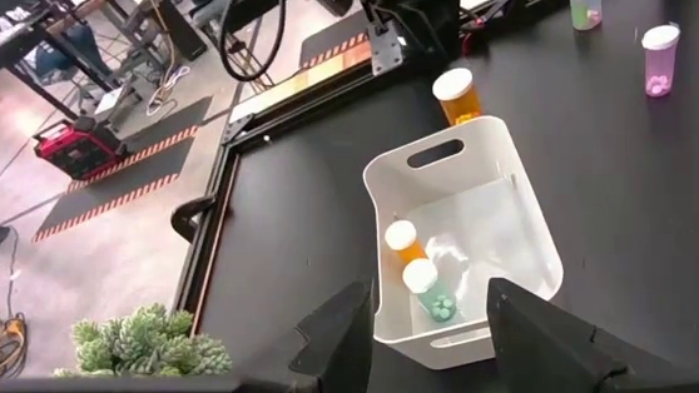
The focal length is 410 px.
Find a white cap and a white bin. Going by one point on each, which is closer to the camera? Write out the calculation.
White cap: at (421, 274), depth ≈ 31.4 cm
White bin: at (465, 198), depth ≈ 42.2 cm
Compare the depths: 31.4 < 42.2
Closer to the camera: white cap
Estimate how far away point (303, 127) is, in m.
0.657
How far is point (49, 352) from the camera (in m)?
2.041
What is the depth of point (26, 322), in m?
2.299
